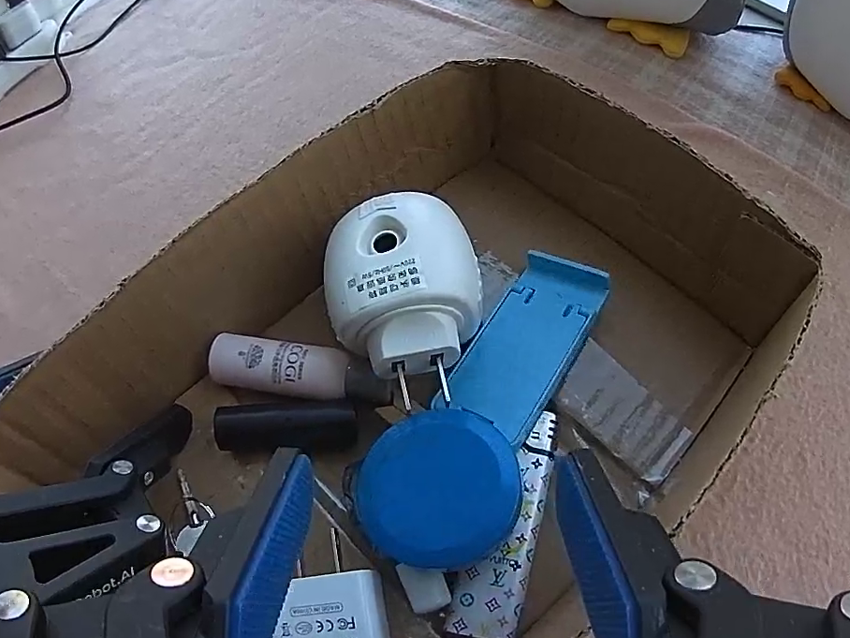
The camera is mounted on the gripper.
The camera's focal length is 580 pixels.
Is the blue lid at (437, 492) nearer the camera than the cardboard box, or is it the reverse?
the blue lid
Ignore everything else; how wide is the blue lid at (437, 492)? Roughly is fine. Don't use digits.
five centimetres
